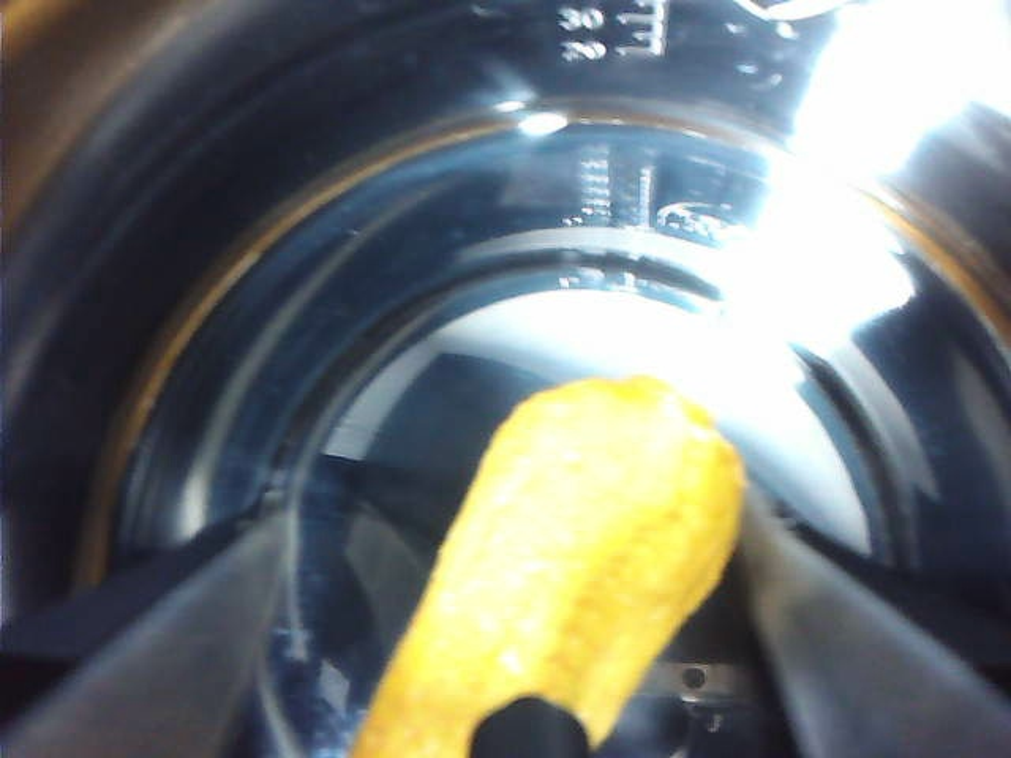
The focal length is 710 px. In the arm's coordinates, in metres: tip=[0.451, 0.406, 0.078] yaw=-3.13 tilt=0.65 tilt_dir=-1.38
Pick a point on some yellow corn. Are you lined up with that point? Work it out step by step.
Yellow corn: at (585, 523)
Going straight down, the gripper lands at: (517, 514)
Error right in the image ≈ 0.013 m
Error up in the image ≈ -0.003 m
Image right, in the arm's axes = (cos(yaw), sin(yaw)) = (cos(-3.13), sin(-3.13)) = (-1.000, -0.012)
Image up, in the arm's axes = (-sin(yaw), cos(yaw)) = (0.012, -1.000)
Move = error right * image right + error up * image up = 0.013 * (-1.000, -0.012) + (-0.003) * (0.012, -1.000) = (-0.013, 0.003) m
New position = tip + move = (0.451, 0.406) + (-0.013, 0.003) = (0.438, 0.409) m
Distance to move = sqrt((-0.013)^2 + 0.003^2) = 0.013 m
Lined up (within 0.02 m)? 0.013 < 0.02, so yes
